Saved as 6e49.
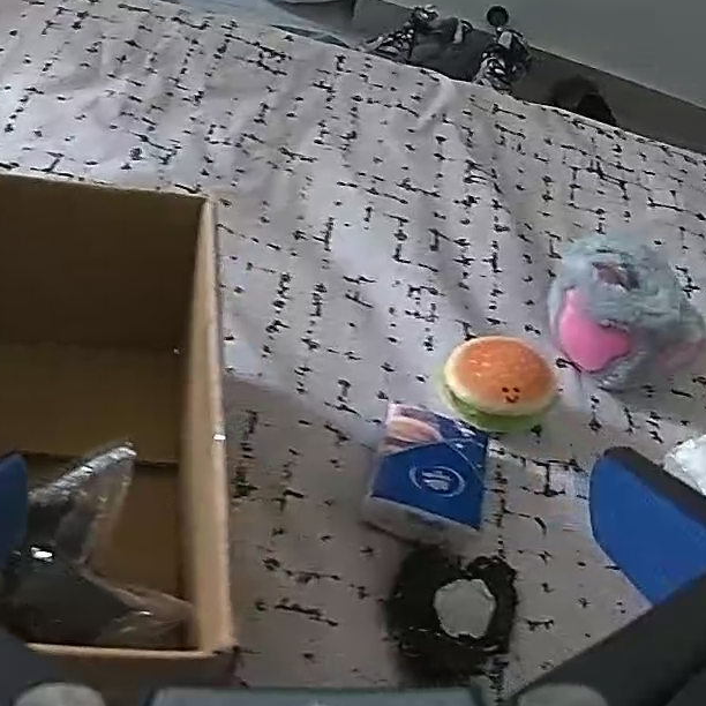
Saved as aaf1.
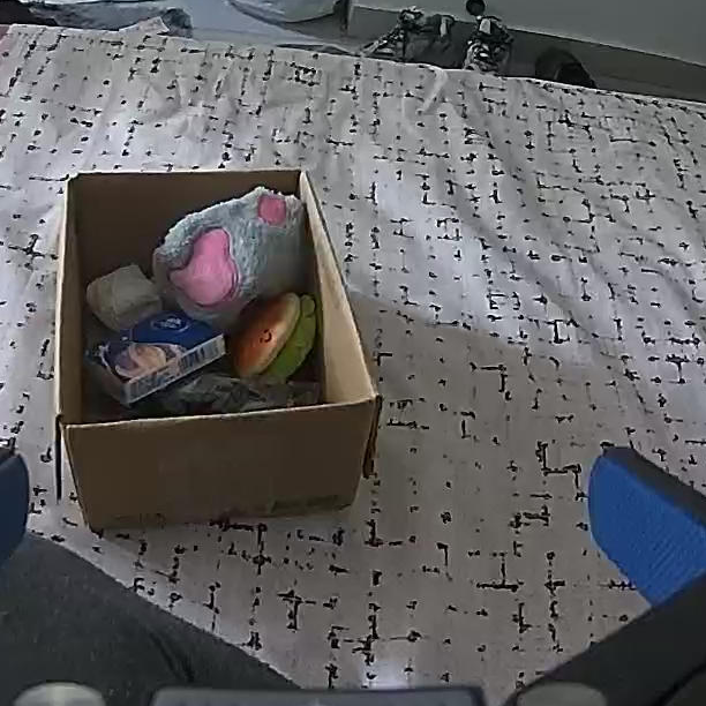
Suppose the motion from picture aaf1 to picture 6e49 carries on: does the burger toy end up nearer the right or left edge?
Right.
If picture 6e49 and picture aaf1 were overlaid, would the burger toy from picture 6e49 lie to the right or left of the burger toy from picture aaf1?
Right.
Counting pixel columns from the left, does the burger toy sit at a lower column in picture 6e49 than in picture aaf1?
No.
